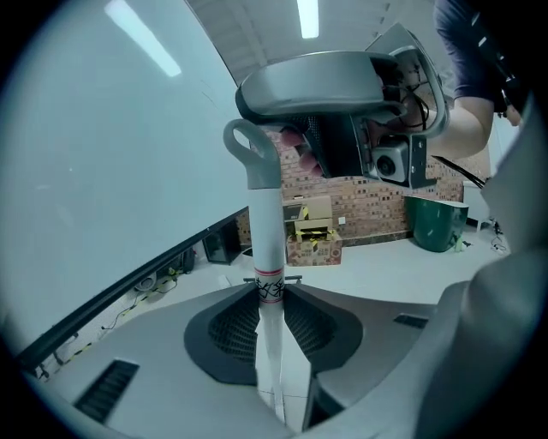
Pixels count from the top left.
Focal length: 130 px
* **depth to the spot at pixel x=217, y=99 (mm):** 409
* **estimated 3D distance, the spot at pixel x=193, y=227 to the spot at pixel x=238, y=205 (mm):** 303
* **Distance (the spot at pixel x=205, y=266, the spot at pixel x=217, y=99) (mm):** 1909
* **lens-to-spot at pixel x=163, y=275 distance (mm):** 1402
* **the spot at pixel x=238, y=205 depth beyond the spot at pixel x=193, y=227 (mm):** 293
